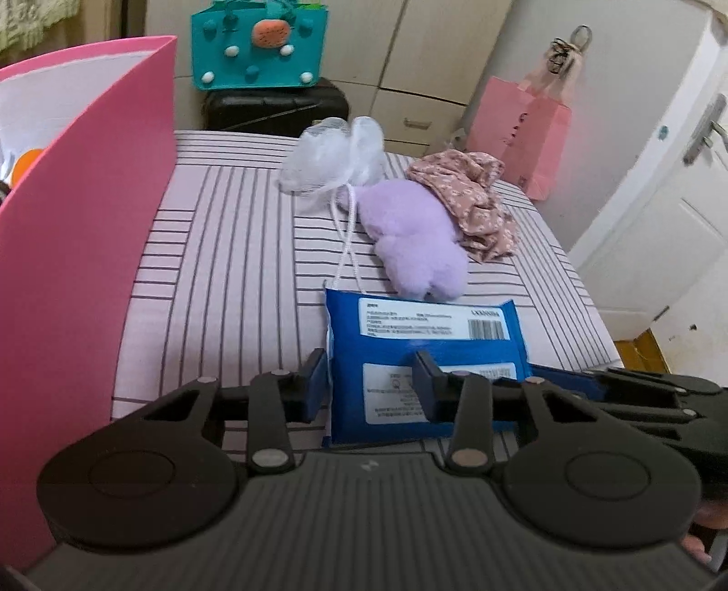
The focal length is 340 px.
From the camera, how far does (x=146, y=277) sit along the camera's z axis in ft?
0.549

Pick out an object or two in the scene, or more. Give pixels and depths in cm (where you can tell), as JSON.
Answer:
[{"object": "tall pink box", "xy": [82, 227], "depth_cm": 9.4}, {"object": "striped bed", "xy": [228, 227], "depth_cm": 20.9}, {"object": "white mesh puff", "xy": [332, 155]}, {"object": "purple plush", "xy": [410, 237], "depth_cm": 20.9}, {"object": "blue pack", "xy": [410, 332], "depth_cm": 17.2}]

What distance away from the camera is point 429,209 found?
0.720 ft

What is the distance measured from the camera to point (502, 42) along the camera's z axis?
847mm

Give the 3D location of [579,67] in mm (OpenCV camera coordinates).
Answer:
(521, -522, 587)

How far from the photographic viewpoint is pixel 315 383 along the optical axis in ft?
0.389

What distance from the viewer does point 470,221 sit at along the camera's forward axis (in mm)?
223

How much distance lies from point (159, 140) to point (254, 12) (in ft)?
1.847

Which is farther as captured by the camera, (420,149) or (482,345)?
(420,149)

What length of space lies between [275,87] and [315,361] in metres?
0.743

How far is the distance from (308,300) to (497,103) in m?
0.881

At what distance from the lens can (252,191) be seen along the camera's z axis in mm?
238

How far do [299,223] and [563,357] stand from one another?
0.708 feet

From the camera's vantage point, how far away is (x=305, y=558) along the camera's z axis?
35 mm

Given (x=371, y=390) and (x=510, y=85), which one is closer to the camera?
(x=371, y=390)

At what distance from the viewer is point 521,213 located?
13.23 inches

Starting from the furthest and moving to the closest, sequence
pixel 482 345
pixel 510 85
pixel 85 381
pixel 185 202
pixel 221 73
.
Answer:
pixel 510 85 > pixel 221 73 > pixel 185 202 > pixel 482 345 > pixel 85 381

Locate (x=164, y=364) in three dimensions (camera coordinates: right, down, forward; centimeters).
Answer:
(-9.9, 4.1, 14.1)
